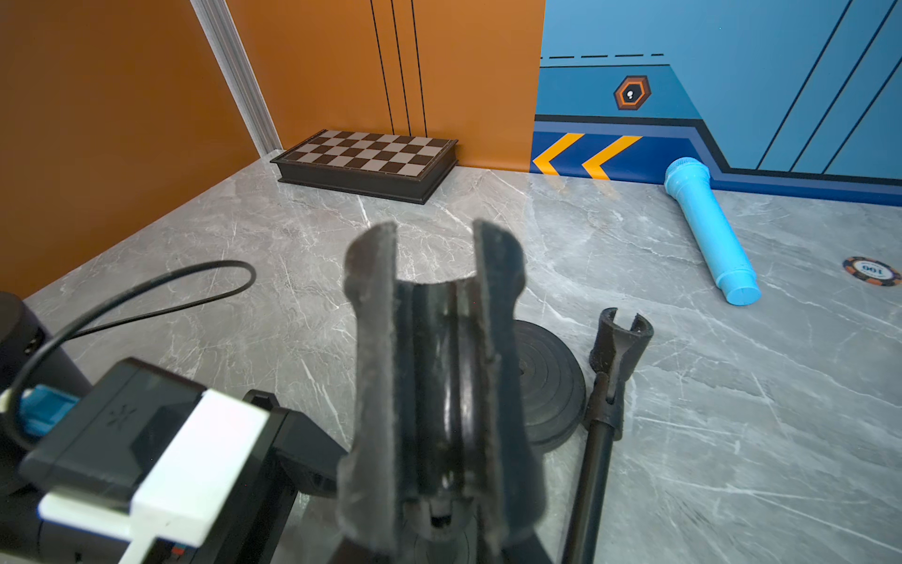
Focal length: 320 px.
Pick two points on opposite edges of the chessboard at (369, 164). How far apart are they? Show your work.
True size ≈ 32.5 cm
Opposite edges: (278, 155), (448, 172)
Size in pixels = √((448 - 278)² + (172 - 155)²) = 171 px
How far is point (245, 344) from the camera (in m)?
0.334
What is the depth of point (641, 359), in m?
0.281
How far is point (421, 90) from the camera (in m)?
0.567
